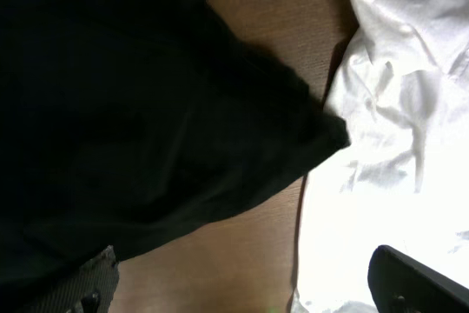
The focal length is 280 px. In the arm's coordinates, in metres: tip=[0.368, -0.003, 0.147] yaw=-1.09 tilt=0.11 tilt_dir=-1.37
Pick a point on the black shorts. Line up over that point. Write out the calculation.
Black shorts: pixel (99, 114)
Spot straight below the gripper: (224, 116)
Offset right in the picture ~ -0.098 m
Offset up in the picture ~ 0.004 m
Picture right, in the arm's axes = (cos(yaw), sin(yaw)) = (cos(-1.09), sin(-1.09)) = (0.462, -0.887)
Picture up, in the arm's axes = (-sin(yaw), cos(yaw)) = (0.887, 0.462)
Move = offset right * picture right + offset up * picture up = -0.098 * (0.462, -0.887) + 0.004 * (0.887, 0.462) = (-0.042, 0.089) m
Target = tip + move = (0.368, -0.003) + (-0.042, 0.089) = (0.326, 0.086) m
Length of the move = sqrt((-0.042)**2 + 0.089**2) = 0.098 m
Lined up already (within 0.02 m)? 0.098 >= 0.02, so no
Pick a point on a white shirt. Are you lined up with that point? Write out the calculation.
White shirt: pixel (419, 156)
Spot straight below the gripper: (224, 116)
Offset right in the picture ~ 0.185 m
Offset up in the picture ~ -0.046 m
Picture right, in the arm's axes = (cos(yaw), sin(yaw)) = (cos(-1.09), sin(-1.09)) = (0.462, -0.887)
Picture up, in the arm's axes = (-sin(yaw), cos(yaw)) = (0.887, 0.462)
Move = offset right * picture right + offset up * picture up = 0.185 * (0.462, -0.887) + (-0.046) * (0.887, 0.462) = (0.045, -0.185) m
Target = tip + move = (0.368, -0.003) + (0.045, -0.185) = (0.413, -0.188) m
Length of the move = sqrt(0.045**2 + (-0.185)**2) = 0.190 m
Lined up (within 0.02 m)? 0.190 >= 0.02, so no
